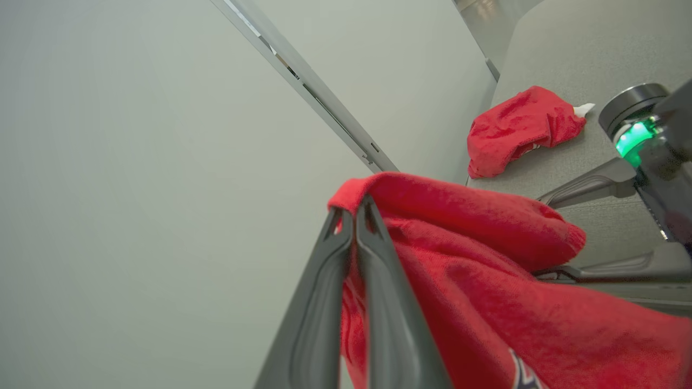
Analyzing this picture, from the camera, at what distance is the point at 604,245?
14.74 inches

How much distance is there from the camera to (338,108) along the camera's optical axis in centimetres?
68.9

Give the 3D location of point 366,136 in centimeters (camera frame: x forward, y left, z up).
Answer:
(72.6, -5.7, 13.4)

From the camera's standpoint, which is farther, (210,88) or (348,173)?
(348,173)

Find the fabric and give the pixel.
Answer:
[487,302]

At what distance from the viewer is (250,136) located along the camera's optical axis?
531 millimetres

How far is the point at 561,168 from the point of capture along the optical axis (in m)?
0.425

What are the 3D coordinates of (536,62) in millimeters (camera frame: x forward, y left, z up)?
(642, -472, 307)

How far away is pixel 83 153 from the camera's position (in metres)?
0.354

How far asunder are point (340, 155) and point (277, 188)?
0.202 meters

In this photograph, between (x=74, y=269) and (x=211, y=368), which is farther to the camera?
(x=211, y=368)

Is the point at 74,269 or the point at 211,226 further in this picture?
the point at 211,226

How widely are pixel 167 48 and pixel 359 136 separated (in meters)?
0.454

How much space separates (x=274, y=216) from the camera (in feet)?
1.750

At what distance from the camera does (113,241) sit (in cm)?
35.9

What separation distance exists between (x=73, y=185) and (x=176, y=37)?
30.2 centimetres

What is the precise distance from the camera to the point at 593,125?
1.350ft

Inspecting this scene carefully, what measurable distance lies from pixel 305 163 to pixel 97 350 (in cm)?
45.4
